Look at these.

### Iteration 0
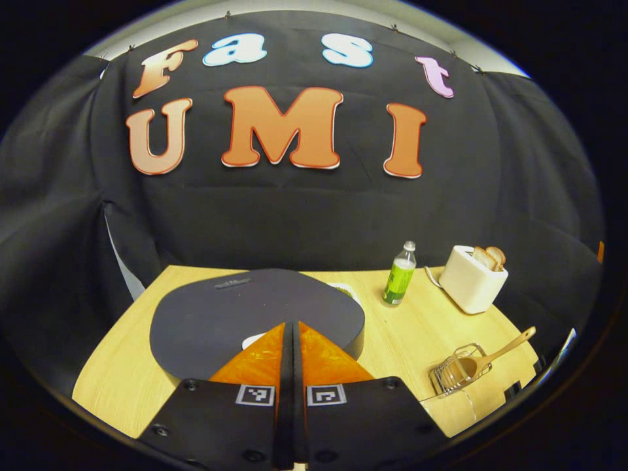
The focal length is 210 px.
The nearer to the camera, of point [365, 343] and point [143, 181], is point [365, 343].

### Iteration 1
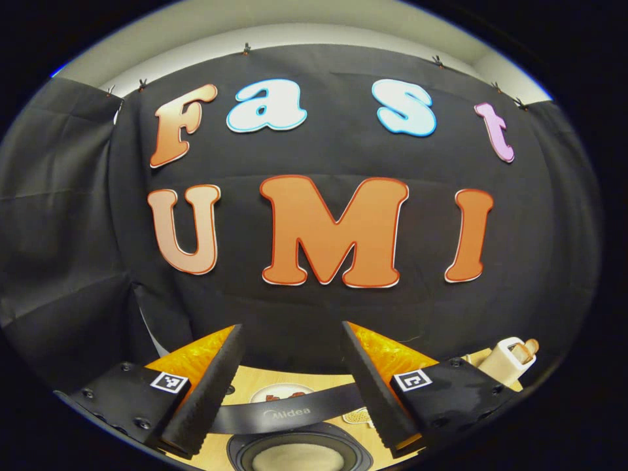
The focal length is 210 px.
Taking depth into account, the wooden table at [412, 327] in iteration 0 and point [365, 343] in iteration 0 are 0.147 m apart.
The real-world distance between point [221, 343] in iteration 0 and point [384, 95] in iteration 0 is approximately 0.764 m.
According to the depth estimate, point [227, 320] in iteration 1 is 0.619 m from the camera.
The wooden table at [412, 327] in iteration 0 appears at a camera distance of 0.456 m.
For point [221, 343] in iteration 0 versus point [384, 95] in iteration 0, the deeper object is point [384, 95] in iteration 0.
